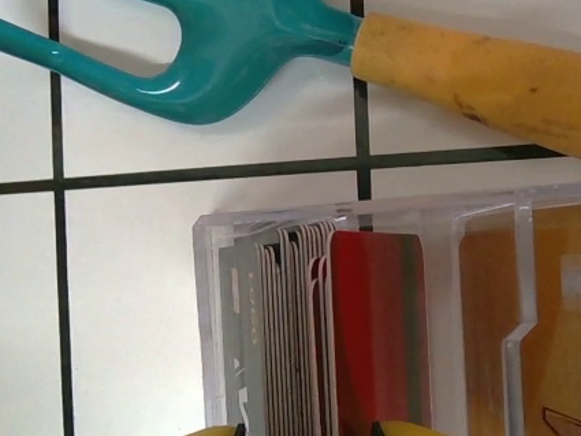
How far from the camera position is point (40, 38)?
0.172m

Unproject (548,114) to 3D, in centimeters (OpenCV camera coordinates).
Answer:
(6.1, -2.4, 12.7)

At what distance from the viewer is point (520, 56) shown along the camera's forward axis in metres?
0.130

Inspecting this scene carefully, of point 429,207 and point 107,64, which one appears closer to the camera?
point 429,207

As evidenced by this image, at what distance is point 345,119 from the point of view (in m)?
0.159

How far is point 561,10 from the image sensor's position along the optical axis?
14.8cm

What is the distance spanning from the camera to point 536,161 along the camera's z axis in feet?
0.480

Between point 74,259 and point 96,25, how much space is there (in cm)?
7.6

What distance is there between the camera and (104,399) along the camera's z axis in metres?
0.171

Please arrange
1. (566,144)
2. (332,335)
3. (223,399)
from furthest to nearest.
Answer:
(223,399) → (566,144) → (332,335)

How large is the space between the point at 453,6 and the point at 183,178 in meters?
0.093

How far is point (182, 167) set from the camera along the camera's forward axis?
0.169 m

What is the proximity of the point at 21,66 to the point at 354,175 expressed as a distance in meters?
0.118

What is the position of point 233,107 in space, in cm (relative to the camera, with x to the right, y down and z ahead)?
(-1.7, -3.2, 15.9)

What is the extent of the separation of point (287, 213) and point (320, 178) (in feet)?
0.047

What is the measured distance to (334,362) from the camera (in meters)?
0.091

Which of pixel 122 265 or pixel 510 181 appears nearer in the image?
pixel 510 181

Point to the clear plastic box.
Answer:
(218,330)
